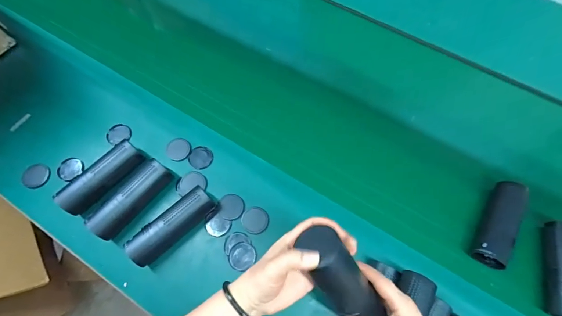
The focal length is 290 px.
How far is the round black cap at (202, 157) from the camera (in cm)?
60.8
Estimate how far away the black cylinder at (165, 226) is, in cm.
53.1
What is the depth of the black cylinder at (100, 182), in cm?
56.5
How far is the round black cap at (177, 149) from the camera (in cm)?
61.5
